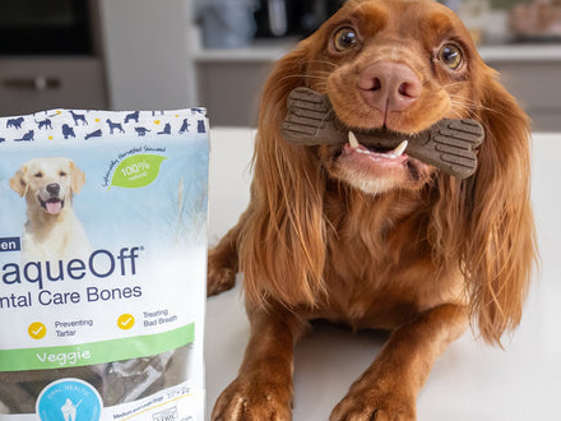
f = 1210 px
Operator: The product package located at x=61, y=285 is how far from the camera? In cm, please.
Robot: 72.8 centimeters
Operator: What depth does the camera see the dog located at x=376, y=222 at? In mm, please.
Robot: 867 millimeters
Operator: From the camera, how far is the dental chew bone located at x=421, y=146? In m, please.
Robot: 0.791 meters
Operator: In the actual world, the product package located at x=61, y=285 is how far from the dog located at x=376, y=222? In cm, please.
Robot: 25.4 centimeters
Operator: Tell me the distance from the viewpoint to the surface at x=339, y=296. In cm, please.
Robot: 89.9 centimeters
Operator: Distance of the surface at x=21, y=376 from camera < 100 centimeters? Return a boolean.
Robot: True
